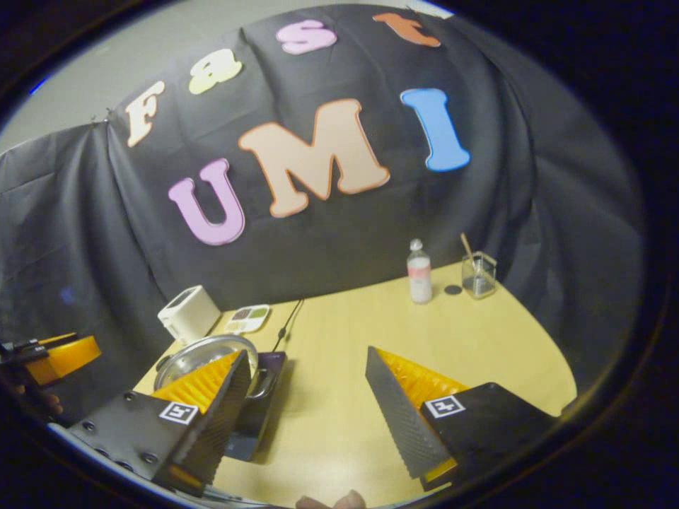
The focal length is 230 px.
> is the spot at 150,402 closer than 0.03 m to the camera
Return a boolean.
False
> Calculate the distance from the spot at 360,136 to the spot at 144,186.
0.758 m.
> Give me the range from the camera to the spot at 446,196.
0.627 m.
